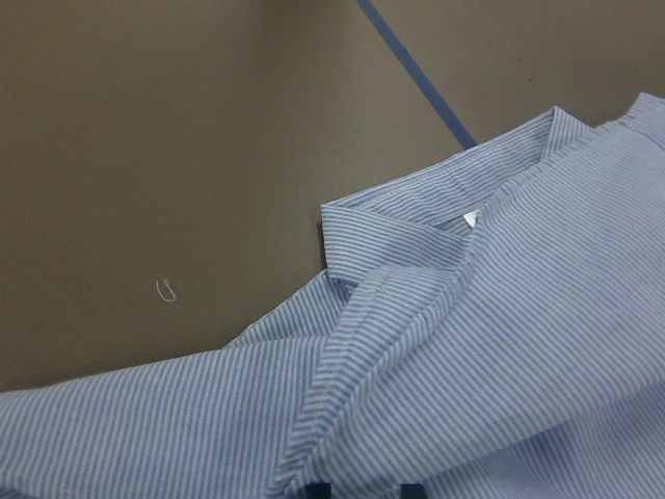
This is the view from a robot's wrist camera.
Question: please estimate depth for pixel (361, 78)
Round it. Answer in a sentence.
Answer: Pixel (361, 78) sits about 32 cm away.

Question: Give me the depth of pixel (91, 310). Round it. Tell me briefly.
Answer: 22 cm from the camera.

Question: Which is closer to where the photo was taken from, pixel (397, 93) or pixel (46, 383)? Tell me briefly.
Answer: Closer: pixel (46, 383)

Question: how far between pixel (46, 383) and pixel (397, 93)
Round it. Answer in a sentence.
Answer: My estimate is 25 cm.

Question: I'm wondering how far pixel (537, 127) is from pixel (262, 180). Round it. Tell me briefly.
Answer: Roughly 17 cm.

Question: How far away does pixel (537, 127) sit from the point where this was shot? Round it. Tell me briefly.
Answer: 30 cm from the camera.

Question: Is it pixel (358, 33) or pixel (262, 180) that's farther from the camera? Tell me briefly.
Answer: Pixel (358, 33).

